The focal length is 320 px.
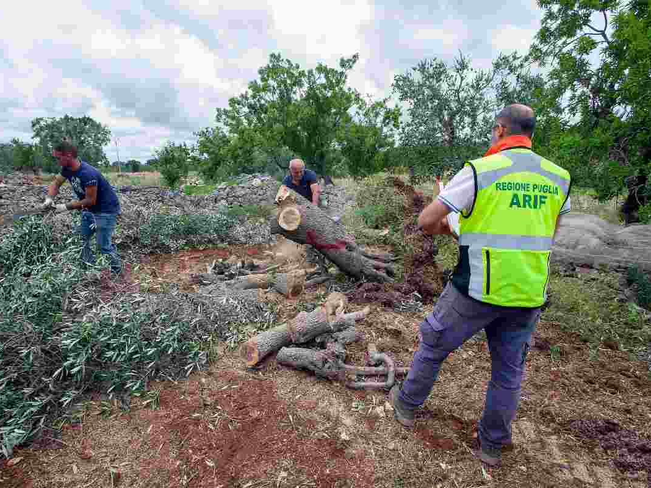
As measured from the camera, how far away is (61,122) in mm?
32073

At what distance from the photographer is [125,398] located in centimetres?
227

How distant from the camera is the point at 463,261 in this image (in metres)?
1.70

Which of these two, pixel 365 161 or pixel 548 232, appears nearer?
pixel 548 232

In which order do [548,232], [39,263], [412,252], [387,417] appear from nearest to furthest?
[548,232] → [387,417] → [39,263] → [412,252]

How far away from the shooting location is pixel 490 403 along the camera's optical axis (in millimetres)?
1834

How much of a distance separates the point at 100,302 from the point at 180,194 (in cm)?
897

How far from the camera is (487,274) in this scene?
1.60 m

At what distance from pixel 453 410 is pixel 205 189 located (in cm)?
1259

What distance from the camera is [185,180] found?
1689 centimetres

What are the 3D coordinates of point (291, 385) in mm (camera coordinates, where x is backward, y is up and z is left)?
(-2448, -1090, 259)

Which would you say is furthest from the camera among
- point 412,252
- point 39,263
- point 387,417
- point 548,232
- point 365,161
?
point 365,161

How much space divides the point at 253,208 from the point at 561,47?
27.7 feet

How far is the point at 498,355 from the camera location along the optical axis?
1805 millimetres

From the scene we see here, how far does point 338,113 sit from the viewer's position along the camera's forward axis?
53.9 feet

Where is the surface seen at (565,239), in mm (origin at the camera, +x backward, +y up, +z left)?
(-4668, 69, -3482)

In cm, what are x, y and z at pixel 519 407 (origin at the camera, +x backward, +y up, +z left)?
(-238, -121, -143)

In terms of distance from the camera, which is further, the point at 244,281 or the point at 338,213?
the point at 338,213

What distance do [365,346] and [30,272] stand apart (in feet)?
12.9

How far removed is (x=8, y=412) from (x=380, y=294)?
327cm

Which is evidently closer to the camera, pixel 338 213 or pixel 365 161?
pixel 338 213

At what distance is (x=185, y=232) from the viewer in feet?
20.0

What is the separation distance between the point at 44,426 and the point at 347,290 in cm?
298
